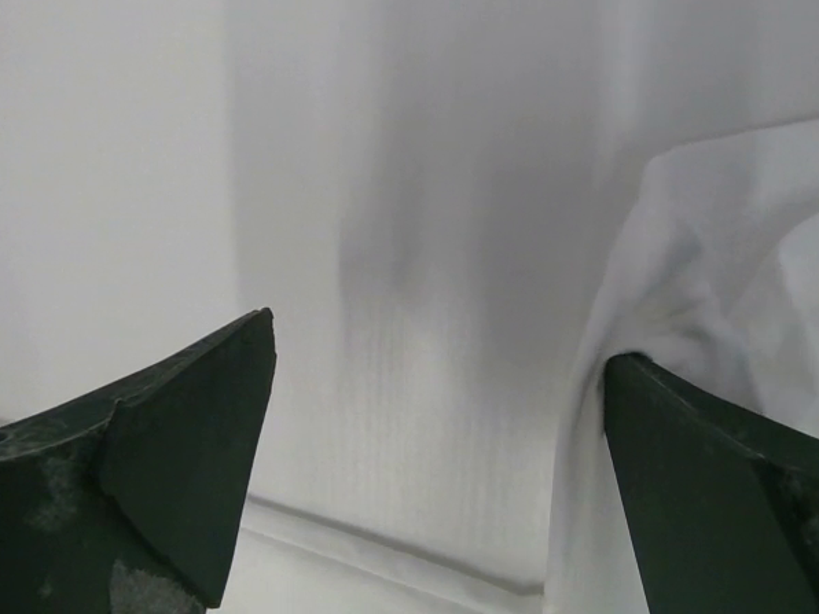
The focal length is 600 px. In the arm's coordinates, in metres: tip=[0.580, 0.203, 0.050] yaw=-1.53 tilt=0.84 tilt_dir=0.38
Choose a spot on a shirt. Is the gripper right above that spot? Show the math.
Shirt: at (818, 271)
Going straight down, the gripper lands at: (463, 335)
Error right in the picture ≈ 0.090 m
Error up in the picture ≈ 0.021 m
Picture right, in the arm's axes = (cos(yaw), sin(yaw)) = (cos(-1.53), sin(-1.53)) = (0.041, -0.999)
Picture up, in the arm's axes = (-sin(yaw), cos(yaw)) = (0.999, 0.041)
Move = error right × picture right + error up × picture up = 0.090 × (0.041, -0.999) + 0.021 × (0.999, 0.041) = (0.025, -0.089) m
New position = tip + move = (0.580, 0.203) + (0.025, -0.089) = (0.605, 0.114) m
Length of the move = √(0.025² + (-0.089)²) = 0.092 m
Lined up (within 0.02 m)? 0.092 ≥ 0.02, so no
